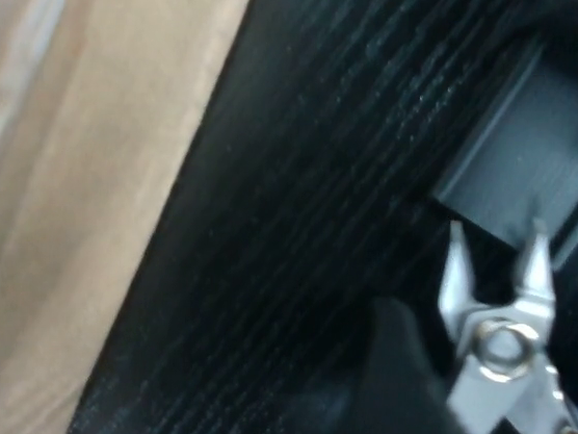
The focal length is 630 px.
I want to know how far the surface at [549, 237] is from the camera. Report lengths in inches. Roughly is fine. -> Depth: 5 in.
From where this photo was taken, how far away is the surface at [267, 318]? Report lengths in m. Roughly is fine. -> Around 0.12 m.
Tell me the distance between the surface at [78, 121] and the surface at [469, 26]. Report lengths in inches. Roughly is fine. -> My estimate is 3 in.
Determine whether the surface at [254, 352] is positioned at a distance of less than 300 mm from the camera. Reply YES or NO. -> YES
